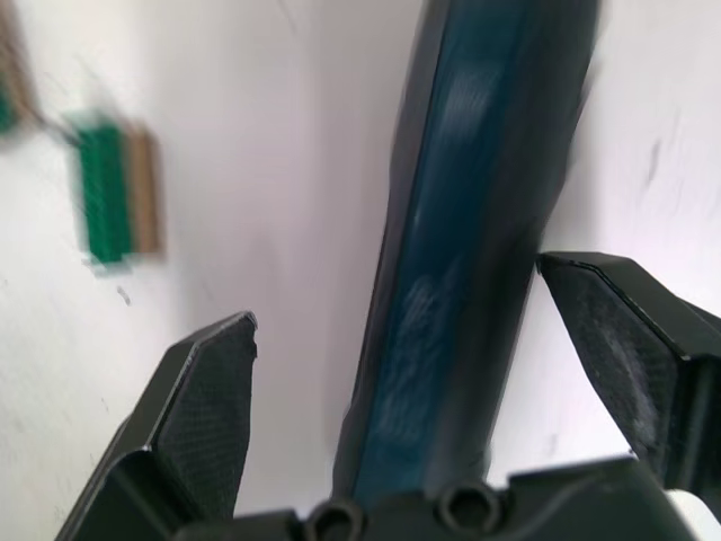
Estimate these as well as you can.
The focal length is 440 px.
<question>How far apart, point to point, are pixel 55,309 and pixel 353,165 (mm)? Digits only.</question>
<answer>126</answer>
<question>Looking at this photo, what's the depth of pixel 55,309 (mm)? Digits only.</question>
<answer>164</answer>
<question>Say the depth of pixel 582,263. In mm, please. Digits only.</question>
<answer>88</answer>
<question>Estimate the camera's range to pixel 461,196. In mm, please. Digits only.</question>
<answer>88</answer>
